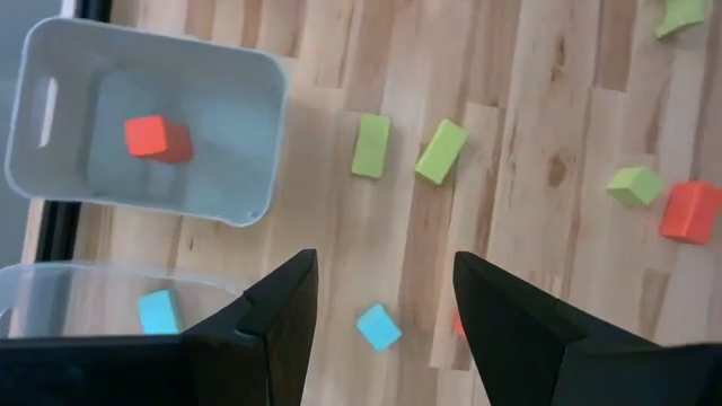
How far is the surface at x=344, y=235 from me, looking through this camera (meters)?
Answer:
0.364
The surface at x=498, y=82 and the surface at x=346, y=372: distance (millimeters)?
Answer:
335
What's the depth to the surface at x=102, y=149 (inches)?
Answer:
13.4
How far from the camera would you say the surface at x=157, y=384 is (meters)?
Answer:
0.036
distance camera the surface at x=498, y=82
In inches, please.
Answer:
15.0
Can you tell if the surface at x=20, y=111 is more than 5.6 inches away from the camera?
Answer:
Yes.
